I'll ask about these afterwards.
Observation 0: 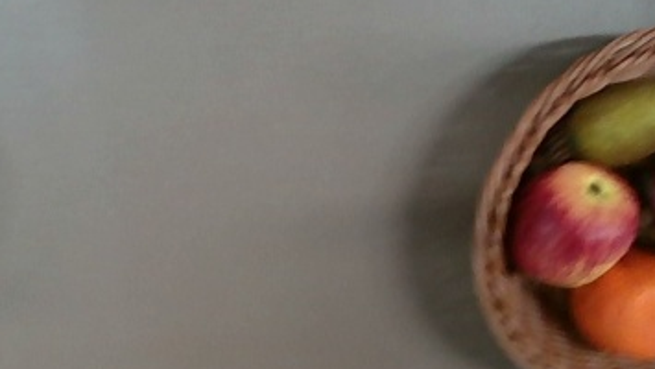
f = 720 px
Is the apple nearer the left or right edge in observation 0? right
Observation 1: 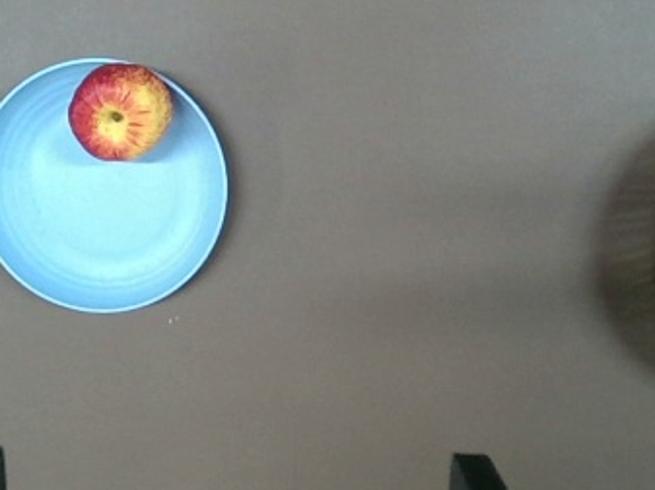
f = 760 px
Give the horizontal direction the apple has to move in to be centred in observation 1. right
